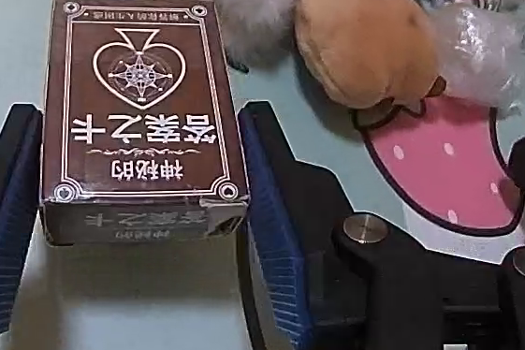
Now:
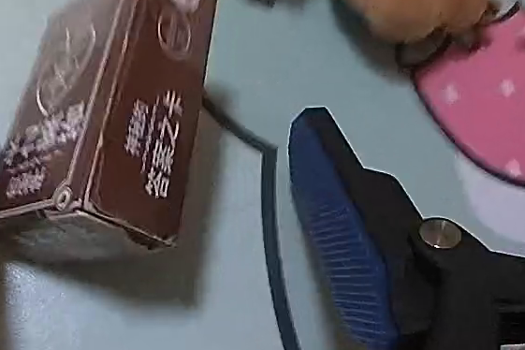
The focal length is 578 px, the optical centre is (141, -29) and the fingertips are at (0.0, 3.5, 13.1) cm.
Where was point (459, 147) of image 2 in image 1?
[404, 197]
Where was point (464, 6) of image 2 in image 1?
[412, 81]
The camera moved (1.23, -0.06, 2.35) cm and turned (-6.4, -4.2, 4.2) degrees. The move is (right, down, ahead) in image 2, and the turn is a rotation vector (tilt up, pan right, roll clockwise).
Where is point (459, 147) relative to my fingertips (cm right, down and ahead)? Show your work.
Match in image 1: (404, 197)
Lens distortion: too large to triangulate
Estimated depth ~ 12.8 cm
Right of the camera ~ 8.2 cm
Down from the camera ~ 4.5 cm
Offset = (right, down, depth) - fingertips = (8.2, 4.5, 12.8) - (0.0, 3.5, 13.1) = (8.2, 1.0, -0.3) cm
Is that point where the fingertips would close? no
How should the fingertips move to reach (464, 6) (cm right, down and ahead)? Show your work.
Match in image 1: (412, 81)
Lens distortion: too large to triangulate
Estimated depth ~ 13.3 cm
Right of the camera ~ 8.4 cm
Down from the camera ~ 0.9 cm
Offset = (right, down, depth) - fingertips = (8.4, 0.9, 13.3) - (0.0, 3.5, 13.1) = (8.4, -2.6, 0.2) cm
Is that point where the fingertips would close? no
